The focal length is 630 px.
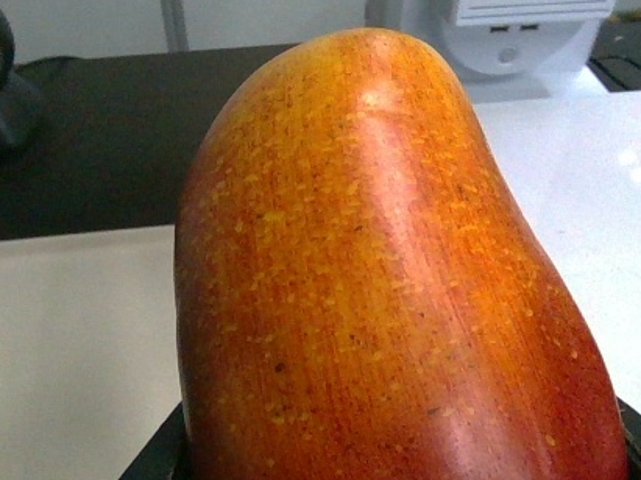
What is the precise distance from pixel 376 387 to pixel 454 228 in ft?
0.07

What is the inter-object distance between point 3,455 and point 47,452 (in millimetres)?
23

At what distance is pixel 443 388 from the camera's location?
0.07 m

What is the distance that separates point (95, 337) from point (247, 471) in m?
0.36

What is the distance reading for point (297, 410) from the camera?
6.6 cm

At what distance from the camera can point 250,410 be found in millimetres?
69

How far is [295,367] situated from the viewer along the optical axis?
6.8cm

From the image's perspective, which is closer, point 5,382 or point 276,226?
point 276,226

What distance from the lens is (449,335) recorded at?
67mm

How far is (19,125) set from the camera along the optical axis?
1.782ft

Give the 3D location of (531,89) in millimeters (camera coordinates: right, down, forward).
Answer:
(169, -121, 509)

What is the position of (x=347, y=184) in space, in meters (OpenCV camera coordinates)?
(0.003, -0.007, 0.076)

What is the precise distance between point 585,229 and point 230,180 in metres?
0.31

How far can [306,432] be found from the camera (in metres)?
0.07

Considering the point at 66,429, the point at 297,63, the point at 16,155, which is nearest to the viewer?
the point at 297,63

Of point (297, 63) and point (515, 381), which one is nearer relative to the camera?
point (515, 381)

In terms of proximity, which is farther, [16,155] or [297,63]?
[16,155]

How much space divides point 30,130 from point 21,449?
312mm

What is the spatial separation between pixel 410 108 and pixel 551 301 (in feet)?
0.10

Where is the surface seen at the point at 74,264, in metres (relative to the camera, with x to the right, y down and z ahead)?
(-0.172, 0.017, 0.444)

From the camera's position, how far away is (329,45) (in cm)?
9.3

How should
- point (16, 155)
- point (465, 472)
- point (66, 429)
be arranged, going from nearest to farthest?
point (465, 472) < point (66, 429) < point (16, 155)

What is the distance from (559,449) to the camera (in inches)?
2.64
